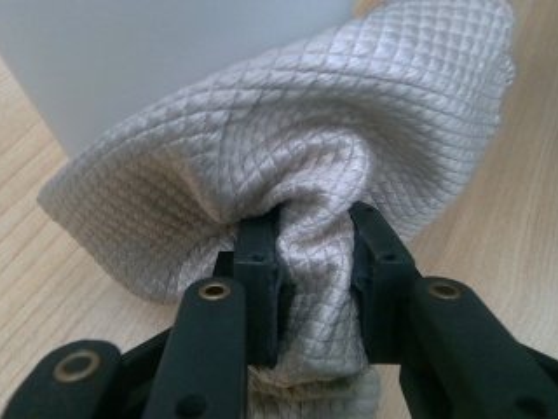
Point (2, 393) is at a depth of 0.116m.
By my estimate, point (274, 220) is 0.092m from the camera.
Measured from the camera, point (421, 374) is 0.069m away.
As the crow flies, point (421, 374) to point (72, 199) is 0.083m.
In camera coordinates, point (72, 199) has a depth of 0.087m.
Measured from the camera, point (529, 95) is 0.204m away.
